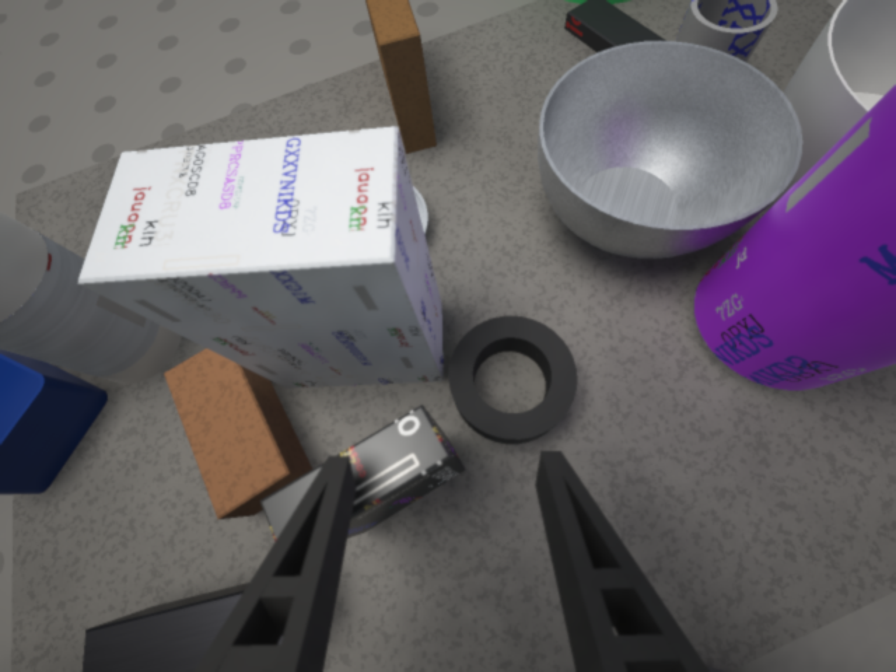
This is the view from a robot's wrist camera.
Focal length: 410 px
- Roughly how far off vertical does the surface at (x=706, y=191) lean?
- 42°
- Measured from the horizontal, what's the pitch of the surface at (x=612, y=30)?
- 0°
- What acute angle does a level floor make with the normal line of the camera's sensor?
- 69°
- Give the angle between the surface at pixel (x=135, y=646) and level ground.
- 0°
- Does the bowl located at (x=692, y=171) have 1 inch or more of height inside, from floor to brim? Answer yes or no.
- yes
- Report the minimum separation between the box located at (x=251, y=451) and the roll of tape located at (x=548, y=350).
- 3 inches
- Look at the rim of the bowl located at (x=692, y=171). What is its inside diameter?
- 4 inches
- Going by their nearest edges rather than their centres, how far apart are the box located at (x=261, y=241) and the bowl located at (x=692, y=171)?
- 2 inches
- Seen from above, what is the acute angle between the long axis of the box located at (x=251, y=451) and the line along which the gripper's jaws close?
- 59°
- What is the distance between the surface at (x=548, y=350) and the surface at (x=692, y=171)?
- 5 inches
